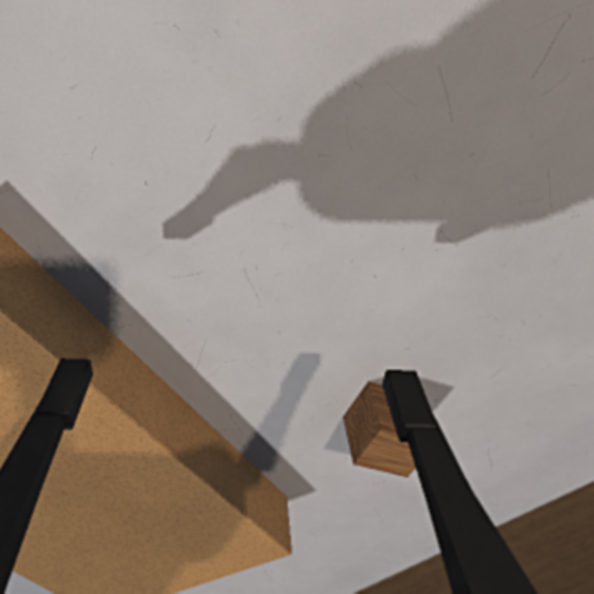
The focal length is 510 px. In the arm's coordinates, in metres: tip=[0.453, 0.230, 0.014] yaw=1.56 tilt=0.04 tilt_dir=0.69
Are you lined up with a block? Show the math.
Block: pixel (375, 435)
Going straight down, the gripper lands at: (237, 267)
Error right in the image ≈ 0.065 m
Error up in the image ≈ -0.071 m
Image right, in the arm's axes = (cos(yaw), sin(yaw)) = (cos(1.56), sin(1.56)) = (0.011, 1.000)
Image up, in the arm's axes = (-sin(yaw), cos(yaw)) = (-1.000, 0.011)
Move = error right × image right + error up × image up = 0.065 × (0.011, 1.000) + (-0.071) × (-1.000, 0.011) = (0.072, 0.064) m
New position = tip + move = (0.453, 0.230) + (0.072, 0.064) = (0.525, 0.294) m
Distance to move = √(0.072² + 0.064²) = 0.096 m
Lined up (within 0.02 m)? 0.096 ≥ 0.02, so no
